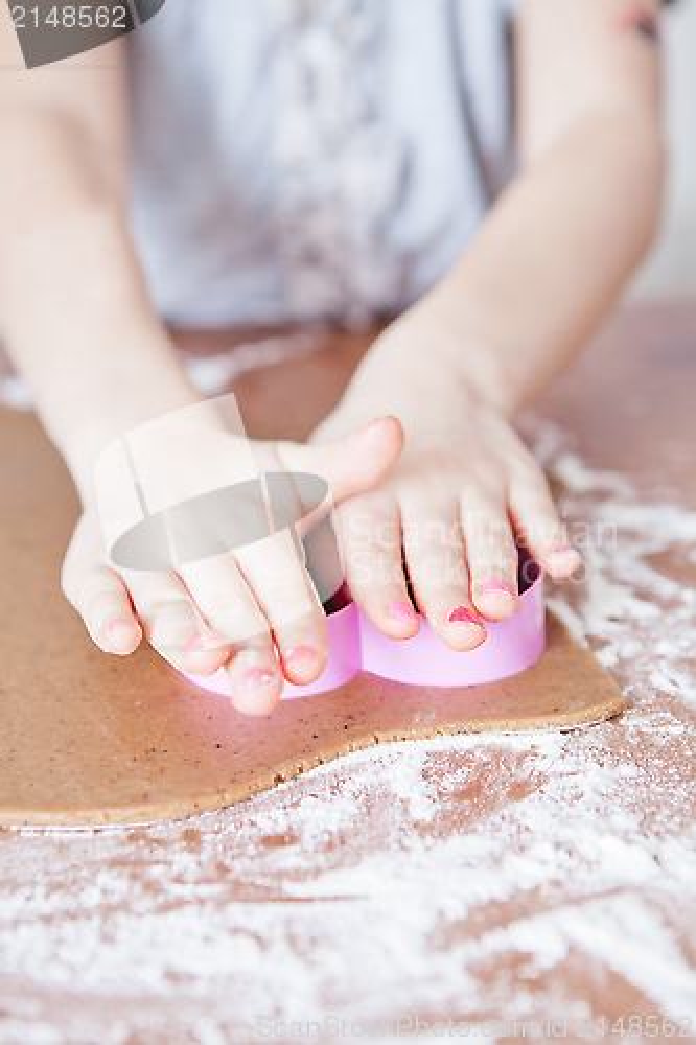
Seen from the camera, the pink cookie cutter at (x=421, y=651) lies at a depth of 45.5 cm.
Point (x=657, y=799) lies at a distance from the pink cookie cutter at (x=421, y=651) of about 8.0 cm.
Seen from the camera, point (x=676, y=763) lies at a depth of 42.3 cm.
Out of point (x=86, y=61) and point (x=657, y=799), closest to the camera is point (x=657, y=799).
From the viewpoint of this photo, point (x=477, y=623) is 44.6 cm away.
